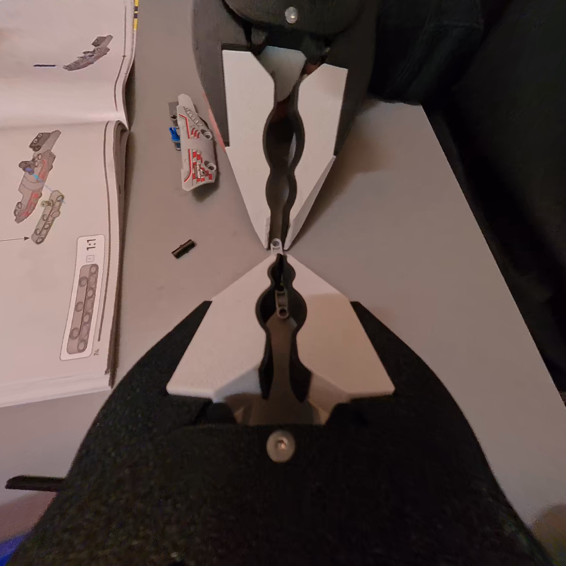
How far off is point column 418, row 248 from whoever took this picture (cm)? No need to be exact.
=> 18 cm.
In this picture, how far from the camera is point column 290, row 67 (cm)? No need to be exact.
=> 14 cm.
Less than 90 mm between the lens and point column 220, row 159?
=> Nope.
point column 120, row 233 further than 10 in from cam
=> Nope.
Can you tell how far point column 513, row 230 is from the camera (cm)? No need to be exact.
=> 19 cm.
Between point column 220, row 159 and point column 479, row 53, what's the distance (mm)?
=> 236 mm.
